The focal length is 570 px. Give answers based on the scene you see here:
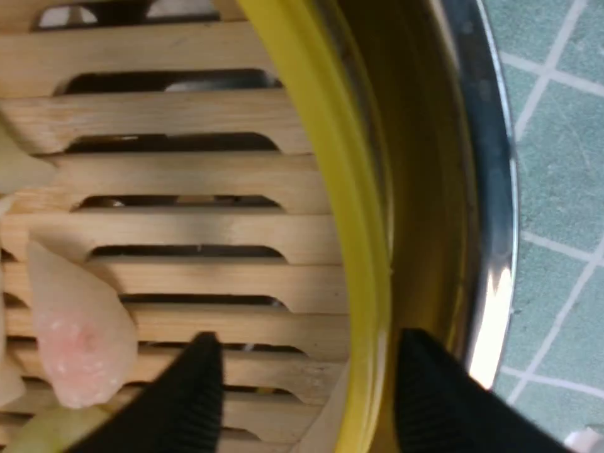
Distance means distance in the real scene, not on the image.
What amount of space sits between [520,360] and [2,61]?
0.17 meters

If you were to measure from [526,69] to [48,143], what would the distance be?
124mm

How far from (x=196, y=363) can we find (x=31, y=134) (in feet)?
0.24

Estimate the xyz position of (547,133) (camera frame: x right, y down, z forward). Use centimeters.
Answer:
(6.8, -2.6, 16.0)

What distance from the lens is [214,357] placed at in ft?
0.34

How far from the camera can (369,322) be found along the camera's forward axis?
0.11 metres

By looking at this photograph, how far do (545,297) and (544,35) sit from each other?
80mm

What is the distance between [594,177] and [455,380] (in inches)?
3.92

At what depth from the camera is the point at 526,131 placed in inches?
6.31

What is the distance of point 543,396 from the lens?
19.6 cm

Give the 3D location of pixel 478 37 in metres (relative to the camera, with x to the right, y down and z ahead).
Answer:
(0.034, -0.036, 0.110)

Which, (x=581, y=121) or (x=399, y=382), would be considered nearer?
(x=399, y=382)

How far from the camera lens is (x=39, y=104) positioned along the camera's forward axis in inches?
5.24

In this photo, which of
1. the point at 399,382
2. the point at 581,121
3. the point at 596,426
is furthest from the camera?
the point at 596,426

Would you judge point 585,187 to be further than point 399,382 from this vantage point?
Yes

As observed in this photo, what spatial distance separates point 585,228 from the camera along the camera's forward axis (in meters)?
0.17

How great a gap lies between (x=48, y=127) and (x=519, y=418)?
11.7 cm

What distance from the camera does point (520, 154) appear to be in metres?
0.16

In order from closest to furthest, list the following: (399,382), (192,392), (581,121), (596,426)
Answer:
(192,392) < (399,382) < (581,121) < (596,426)

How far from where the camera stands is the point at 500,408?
8.6 centimetres

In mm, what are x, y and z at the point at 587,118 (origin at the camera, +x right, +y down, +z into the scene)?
(78, -30, 158)

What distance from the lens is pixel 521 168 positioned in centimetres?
16.5
